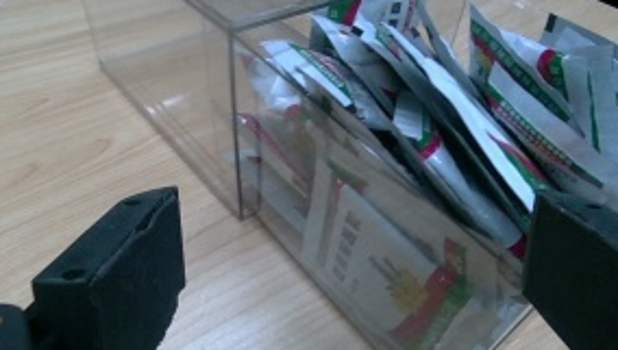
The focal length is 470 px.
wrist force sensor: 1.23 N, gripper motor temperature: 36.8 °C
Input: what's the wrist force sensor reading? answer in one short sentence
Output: the wrist force sensor reads 1.23 N.
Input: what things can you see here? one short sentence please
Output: there's a clear plastic box holding lots of printed packets, a wood-grain surface, and two black gripper fingers.
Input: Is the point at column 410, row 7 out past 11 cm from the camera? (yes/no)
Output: Yes.
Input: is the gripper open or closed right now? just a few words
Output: it's open
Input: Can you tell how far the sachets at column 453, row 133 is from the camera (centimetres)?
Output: 16.1 cm.
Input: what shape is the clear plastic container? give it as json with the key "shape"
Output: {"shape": "rectangular box"}
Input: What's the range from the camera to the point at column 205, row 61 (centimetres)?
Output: 20.2 cm.
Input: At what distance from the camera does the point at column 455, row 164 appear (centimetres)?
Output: 16.0 cm.
